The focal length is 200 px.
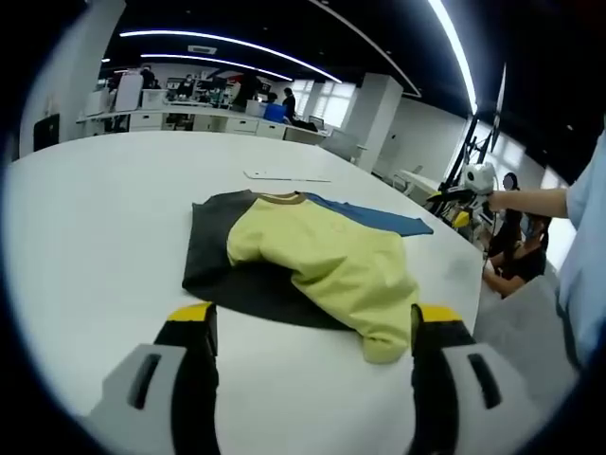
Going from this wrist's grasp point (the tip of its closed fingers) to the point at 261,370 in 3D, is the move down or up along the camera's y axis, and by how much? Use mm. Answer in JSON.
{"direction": "down", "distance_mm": 79}

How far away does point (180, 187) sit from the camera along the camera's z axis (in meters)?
0.33

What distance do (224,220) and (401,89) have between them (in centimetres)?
504.2

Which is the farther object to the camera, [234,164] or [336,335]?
[234,164]

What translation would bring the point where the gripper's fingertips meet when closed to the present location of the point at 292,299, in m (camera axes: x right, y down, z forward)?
(-0.019, 0.033, 0.088)

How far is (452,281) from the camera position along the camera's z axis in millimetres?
351

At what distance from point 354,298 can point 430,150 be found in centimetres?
500.7

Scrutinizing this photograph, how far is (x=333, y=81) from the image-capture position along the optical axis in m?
4.97

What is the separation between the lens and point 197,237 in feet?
0.77

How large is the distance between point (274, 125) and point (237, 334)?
2.54m

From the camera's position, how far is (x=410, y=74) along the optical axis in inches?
113.52

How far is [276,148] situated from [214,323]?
841mm

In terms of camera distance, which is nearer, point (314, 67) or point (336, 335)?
point (336, 335)

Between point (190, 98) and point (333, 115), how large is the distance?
415.1 cm

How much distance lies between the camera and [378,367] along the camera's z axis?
16.3cm

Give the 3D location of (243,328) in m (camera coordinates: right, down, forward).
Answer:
(-0.067, 0.103, 0.170)

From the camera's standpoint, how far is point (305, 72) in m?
4.96

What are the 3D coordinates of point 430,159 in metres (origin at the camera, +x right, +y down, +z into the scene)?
(2.823, -1.528, 3.972)

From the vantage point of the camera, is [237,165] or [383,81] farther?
[383,81]

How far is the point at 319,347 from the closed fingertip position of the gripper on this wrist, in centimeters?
9.0

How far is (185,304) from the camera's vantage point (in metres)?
0.16

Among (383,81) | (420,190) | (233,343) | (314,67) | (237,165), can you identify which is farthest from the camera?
(314,67)

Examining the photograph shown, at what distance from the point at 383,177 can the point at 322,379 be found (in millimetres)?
5017

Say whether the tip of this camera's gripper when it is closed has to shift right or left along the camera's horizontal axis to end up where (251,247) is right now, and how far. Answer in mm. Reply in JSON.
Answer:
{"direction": "left", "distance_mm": 70}

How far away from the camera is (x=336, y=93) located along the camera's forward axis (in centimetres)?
496.0

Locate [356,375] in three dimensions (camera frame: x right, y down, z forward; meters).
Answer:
(0.044, 0.149, 0.151)

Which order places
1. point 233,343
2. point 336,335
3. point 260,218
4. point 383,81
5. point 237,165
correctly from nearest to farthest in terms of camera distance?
point 233,343 < point 336,335 < point 260,218 < point 237,165 < point 383,81
